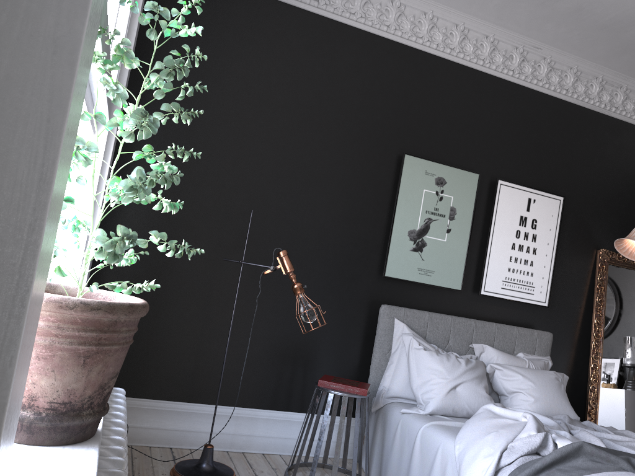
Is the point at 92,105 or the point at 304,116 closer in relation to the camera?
the point at 92,105

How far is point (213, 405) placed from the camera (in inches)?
165

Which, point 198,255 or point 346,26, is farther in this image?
point 346,26

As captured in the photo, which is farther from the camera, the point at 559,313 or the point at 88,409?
the point at 559,313

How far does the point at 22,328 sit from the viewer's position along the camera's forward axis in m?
0.86

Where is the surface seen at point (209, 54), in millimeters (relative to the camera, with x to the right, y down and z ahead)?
(-816, -1473, 4169)

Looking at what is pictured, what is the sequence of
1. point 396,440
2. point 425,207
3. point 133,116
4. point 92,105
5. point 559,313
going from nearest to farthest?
point 133,116
point 92,105
point 396,440
point 425,207
point 559,313

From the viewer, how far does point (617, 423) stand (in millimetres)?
5312

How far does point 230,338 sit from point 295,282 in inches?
36.6

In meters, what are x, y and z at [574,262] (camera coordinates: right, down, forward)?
(2.50, 0.13, 5.35)

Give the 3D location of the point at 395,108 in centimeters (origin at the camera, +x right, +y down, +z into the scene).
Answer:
(67, -120, 470)

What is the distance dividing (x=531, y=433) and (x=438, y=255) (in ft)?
6.43

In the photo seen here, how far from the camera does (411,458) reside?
369 cm

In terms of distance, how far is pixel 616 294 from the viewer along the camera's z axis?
5.45 meters

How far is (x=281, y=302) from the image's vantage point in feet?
14.3

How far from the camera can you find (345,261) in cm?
454

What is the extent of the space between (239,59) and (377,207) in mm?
1623

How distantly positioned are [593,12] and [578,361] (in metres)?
3.16

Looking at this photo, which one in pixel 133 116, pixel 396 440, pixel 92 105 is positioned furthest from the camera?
pixel 396 440

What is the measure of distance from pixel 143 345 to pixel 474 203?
3.02 metres

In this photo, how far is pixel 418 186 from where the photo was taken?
472cm

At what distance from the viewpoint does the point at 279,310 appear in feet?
14.3

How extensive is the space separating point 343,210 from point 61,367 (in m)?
3.46
